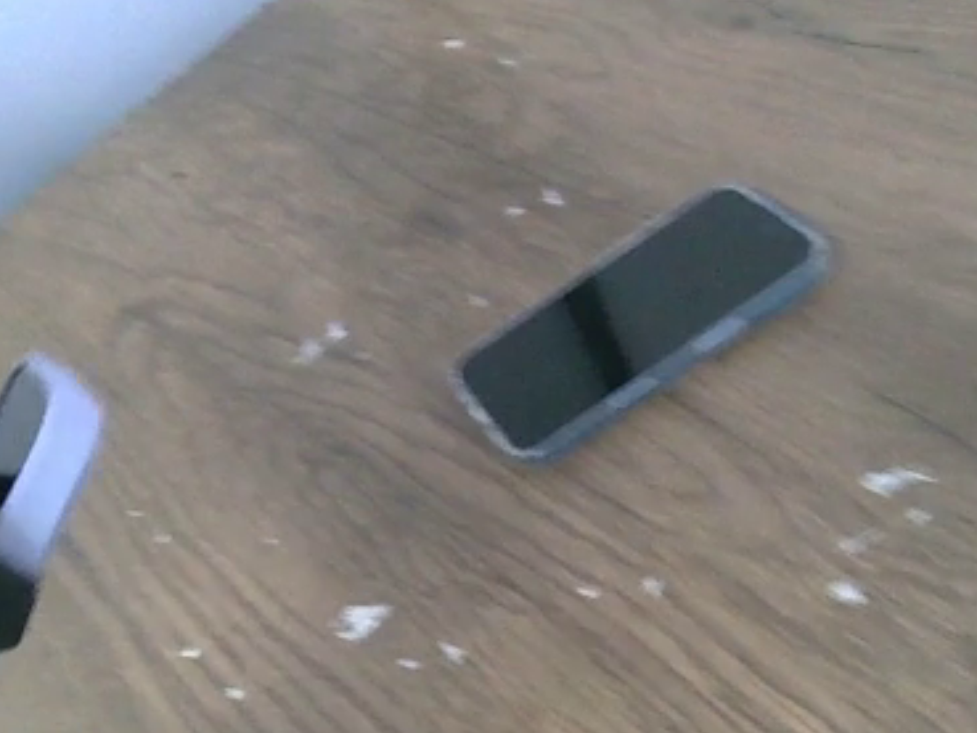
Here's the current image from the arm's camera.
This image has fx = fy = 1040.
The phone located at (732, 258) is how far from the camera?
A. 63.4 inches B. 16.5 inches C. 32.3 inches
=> B
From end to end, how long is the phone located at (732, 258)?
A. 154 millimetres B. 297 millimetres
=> A
